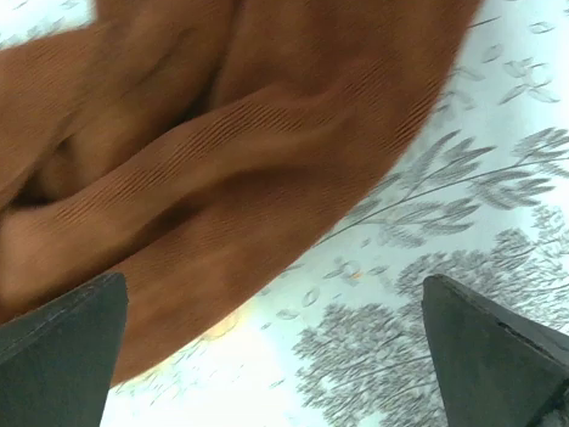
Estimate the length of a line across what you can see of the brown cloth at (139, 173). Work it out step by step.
Physical size ≈ 12.5 cm
Edge pixels: (42, 39), (236, 305)
Size in the image = √((236 - 42)² + (305 - 39)²) = 329 px
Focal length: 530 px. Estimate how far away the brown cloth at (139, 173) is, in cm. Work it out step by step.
Distance from the camera = focal length · physical size / size in the image = 530 · 12.5 / 329 = 20.1 cm
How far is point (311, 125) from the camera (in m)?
0.18
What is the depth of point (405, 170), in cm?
19.8
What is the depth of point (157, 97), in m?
0.20
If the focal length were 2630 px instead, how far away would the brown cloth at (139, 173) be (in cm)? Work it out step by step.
Distance from the camera = focal length · physical size / size in the image = 2630 · 12.5 / 329 = 99.9 cm
